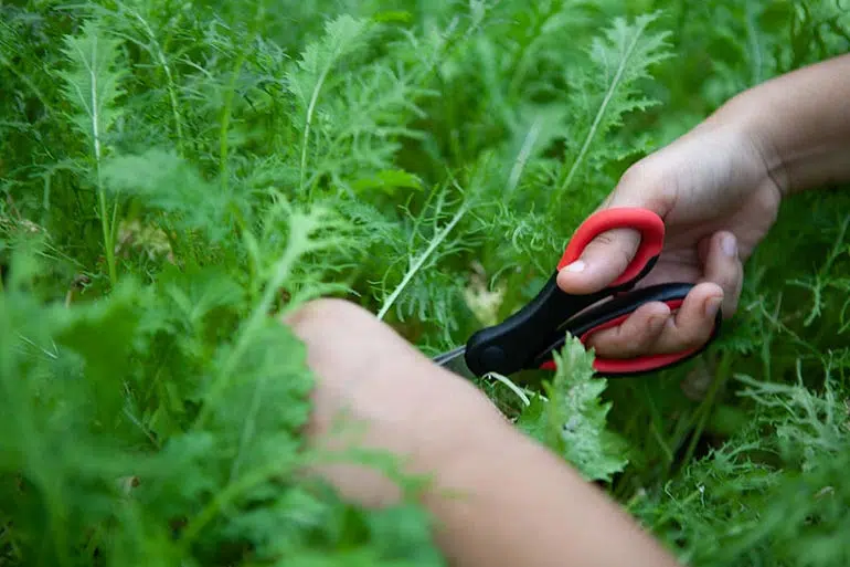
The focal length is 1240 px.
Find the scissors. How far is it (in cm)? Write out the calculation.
Pixel: (580, 310)
Endpoints: (454, 371), (690, 283)
Size in pixels = sqrt((690 - 454)^2 + (371 - 283)^2) = 252 px
Physical size ≈ 10.8 cm
Depth = focal length * physical size / size in pixels = 1240 * 10.8 / 252 = 53.1 cm
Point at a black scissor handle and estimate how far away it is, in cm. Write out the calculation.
Pixel: (558, 303)
Endpoints: (476, 374), (655, 214)
Size in pixels = sqrt((655 - 476)^2 + (374 - 214)^2) = 240 px
Physical size ≈ 10.2 cm
Depth = focal length * physical size / size in pixels = 1240 * 10.2 / 240 = 52.7 cm
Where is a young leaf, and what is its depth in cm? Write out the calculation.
Pixel: (576, 416)
Endpoints: (555, 353), (596, 480)
Size in pixels = sqrt((596 - 555)^2 + (480 - 353)^2) = 133 px
Physical size ≈ 4.9 cm
Depth = focal length * physical size / size in pixels = 1240 * 4.9 / 133 = 45.7 cm
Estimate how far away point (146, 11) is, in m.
0.524
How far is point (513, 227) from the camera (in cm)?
56.2
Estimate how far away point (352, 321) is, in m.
0.449
